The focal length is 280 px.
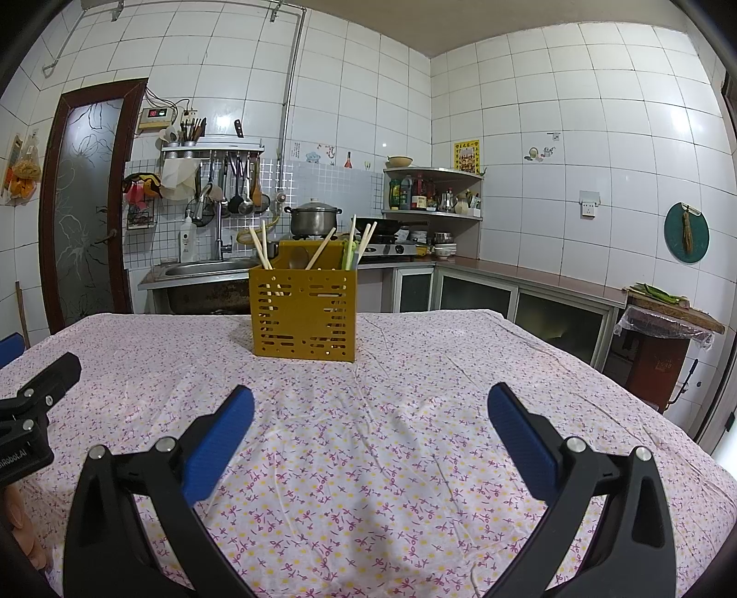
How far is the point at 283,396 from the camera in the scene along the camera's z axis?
0.30m

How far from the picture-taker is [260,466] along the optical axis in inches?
7.61

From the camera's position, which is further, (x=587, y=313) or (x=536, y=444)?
(x=587, y=313)

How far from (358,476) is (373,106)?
7.447 feet

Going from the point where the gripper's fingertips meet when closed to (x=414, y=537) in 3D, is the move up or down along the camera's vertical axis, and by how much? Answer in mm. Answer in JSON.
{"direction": "down", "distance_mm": 118}

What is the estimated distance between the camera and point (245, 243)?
4.788ft

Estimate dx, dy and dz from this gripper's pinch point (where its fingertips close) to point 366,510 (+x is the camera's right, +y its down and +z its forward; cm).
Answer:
(-0.3, 11.1, 3.2)

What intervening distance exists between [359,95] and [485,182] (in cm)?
114.8

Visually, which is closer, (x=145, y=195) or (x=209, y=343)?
(x=209, y=343)

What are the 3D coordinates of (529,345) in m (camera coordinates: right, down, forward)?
(0.285, 0.077, 0.444)

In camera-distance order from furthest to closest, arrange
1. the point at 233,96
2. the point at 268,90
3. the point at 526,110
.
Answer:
the point at 526,110, the point at 268,90, the point at 233,96

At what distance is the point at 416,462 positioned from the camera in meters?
0.21

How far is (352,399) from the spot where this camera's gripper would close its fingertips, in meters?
0.19

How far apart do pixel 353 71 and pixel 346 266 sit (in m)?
2.05

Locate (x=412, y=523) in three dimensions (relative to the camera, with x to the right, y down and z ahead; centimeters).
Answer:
(2.9, 15.2, 14.9)

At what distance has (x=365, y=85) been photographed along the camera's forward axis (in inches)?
66.64

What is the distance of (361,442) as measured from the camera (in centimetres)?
23.6

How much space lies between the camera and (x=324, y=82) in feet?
4.95

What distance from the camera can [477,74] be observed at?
1.64 m

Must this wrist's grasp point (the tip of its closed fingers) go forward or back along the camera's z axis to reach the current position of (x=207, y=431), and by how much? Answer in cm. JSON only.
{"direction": "back", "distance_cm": 5.9}

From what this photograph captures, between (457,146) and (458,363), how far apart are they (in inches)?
86.68

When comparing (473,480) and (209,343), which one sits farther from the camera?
(209,343)

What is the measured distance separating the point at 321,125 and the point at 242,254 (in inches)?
39.14

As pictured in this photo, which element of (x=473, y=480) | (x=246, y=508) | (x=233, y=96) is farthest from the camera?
(x=233, y=96)

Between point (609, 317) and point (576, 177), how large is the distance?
100.8cm

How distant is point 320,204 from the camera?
1.37 meters

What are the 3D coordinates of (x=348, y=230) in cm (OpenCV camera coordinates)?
(-14.7, -50.3, 193.5)
